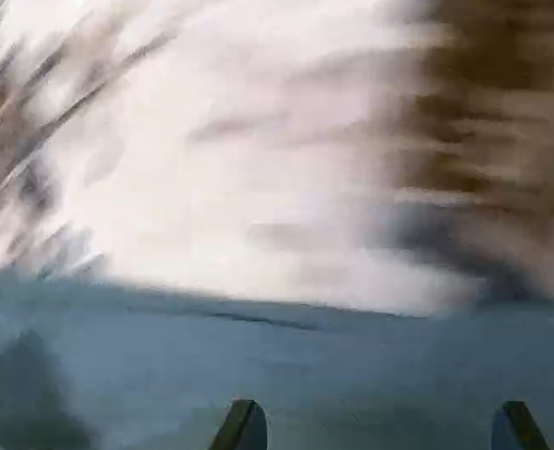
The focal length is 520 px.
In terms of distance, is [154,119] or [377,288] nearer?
[377,288]

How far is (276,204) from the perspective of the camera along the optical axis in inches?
9.64

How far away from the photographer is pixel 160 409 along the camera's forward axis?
0.781 feet

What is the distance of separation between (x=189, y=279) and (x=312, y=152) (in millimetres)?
88

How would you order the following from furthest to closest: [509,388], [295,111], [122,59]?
1. [122,59]
2. [295,111]
3. [509,388]

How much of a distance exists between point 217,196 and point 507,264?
143mm

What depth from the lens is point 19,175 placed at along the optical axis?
0.357 metres

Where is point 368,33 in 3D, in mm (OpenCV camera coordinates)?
(42, -94, 241)

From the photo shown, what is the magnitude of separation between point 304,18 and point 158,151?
107mm

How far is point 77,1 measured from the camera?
37.5cm

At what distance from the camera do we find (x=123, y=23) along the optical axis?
1.095ft

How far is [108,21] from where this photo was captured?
0.344m

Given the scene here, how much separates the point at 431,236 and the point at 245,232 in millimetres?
89

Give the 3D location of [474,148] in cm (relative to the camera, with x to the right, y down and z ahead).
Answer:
(8.1, -3.3, 20.6)

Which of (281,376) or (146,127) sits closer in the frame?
(281,376)

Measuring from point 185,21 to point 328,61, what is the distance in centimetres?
11.0

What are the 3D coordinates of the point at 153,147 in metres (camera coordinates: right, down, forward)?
(-0.071, -0.045, 0.291)

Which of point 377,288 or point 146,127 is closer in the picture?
point 377,288

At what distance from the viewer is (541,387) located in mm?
170

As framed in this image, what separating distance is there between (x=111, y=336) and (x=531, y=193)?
0.708 ft

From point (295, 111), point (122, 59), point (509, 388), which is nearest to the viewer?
point (509, 388)

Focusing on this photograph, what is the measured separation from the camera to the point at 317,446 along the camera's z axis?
20.1 centimetres

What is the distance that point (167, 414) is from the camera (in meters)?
0.235
